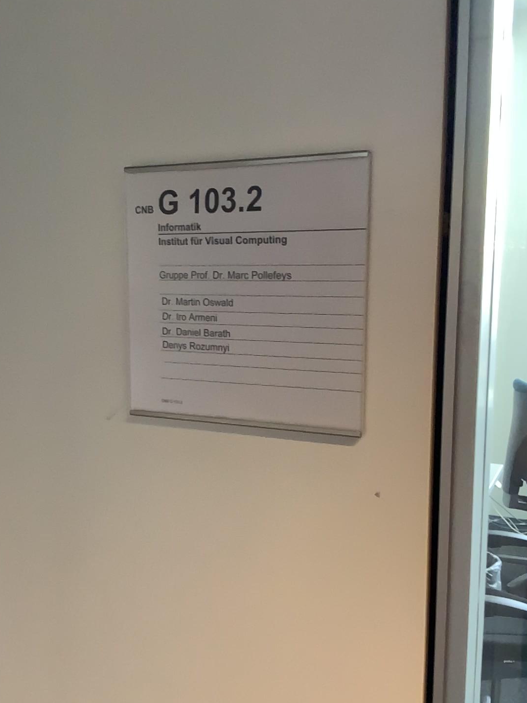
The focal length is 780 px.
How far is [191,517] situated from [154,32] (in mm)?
409

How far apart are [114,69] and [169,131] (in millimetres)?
76

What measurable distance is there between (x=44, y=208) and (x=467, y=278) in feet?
1.25

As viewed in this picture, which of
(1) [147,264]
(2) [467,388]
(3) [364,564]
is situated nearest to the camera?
(2) [467,388]

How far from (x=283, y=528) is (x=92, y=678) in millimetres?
268

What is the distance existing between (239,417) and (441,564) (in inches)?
7.8

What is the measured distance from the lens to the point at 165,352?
680 mm

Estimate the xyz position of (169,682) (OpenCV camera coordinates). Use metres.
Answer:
(-0.09, 0.30, 0.71)

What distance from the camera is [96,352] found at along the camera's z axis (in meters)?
0.70

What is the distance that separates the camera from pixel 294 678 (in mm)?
659

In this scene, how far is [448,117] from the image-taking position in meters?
0.57

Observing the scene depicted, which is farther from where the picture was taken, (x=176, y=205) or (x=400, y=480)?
(x=176, y=205)

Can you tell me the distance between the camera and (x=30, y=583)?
30.2 inches

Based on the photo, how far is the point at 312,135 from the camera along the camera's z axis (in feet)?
2.00

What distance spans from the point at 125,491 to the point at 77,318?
6.4 inches

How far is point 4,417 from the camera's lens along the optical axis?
76cm

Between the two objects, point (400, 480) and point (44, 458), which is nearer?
point (400, 480)

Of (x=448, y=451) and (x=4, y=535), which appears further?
(x=4, y=535)

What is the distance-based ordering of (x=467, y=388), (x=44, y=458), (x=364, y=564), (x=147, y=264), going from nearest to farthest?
(x=467, y=388), (x=364, y=564), (x=147, y=264), (x=44, y=458)

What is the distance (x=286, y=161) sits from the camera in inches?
24.4

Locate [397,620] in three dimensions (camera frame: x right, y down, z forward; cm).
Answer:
(11, 21, 62)

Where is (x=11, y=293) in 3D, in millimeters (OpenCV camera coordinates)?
(-239, -55, 736)

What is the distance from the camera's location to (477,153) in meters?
0.58
